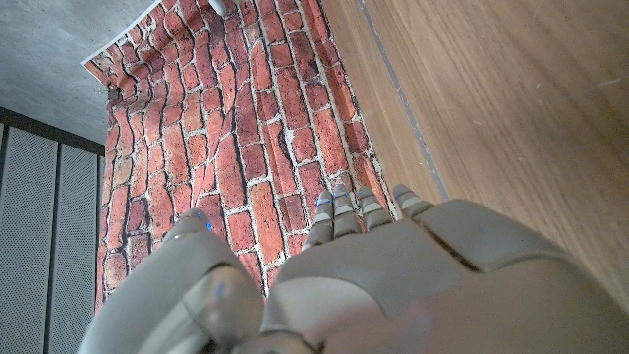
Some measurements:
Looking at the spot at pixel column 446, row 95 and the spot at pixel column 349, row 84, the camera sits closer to the spot at pixel column 446, row 95.
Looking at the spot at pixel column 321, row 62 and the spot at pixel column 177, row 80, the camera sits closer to the spot at pixel column 321, row 62.
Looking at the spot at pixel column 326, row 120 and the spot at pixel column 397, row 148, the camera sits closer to the spot at pixel column 397, row 148.
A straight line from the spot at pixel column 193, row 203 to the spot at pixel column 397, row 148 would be 55.0 centimetres long.
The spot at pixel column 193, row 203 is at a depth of 62.1 centimetres.
